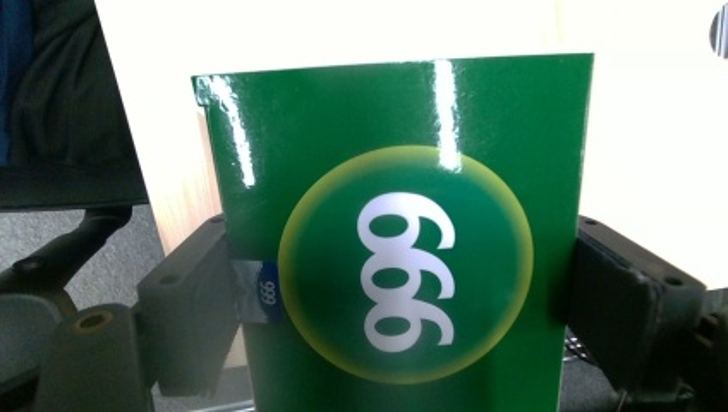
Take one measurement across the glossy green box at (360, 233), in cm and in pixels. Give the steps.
True span: about 7.2 cm
Opposite edges: (229, 233), (574, 233)
Span in the image = 574 - 229 = 345 px
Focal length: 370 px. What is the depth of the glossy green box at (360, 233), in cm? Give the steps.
Distance = focal length * true span / span in the image = 370 * 7.2 / 345 = 7.7 cm
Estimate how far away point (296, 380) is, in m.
0.09
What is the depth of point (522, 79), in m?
0.07
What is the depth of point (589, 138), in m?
0.32
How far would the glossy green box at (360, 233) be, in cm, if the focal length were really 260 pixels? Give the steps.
Distance = focal length * true span / span in the image = 260 * 7.2 / 345 = 5.4 cm
